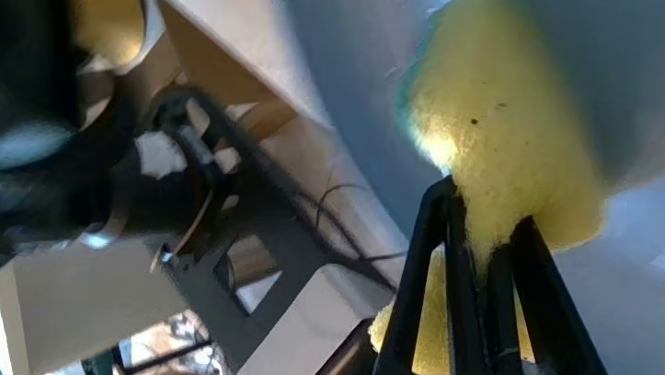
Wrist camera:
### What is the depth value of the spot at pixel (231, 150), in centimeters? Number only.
50.5

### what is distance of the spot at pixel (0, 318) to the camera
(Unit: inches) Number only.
56.9

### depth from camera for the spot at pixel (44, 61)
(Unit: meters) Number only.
0.129

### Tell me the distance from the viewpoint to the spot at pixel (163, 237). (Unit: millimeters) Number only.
516

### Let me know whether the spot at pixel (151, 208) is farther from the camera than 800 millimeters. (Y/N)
N

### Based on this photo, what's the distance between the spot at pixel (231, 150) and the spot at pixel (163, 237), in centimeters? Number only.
9.2

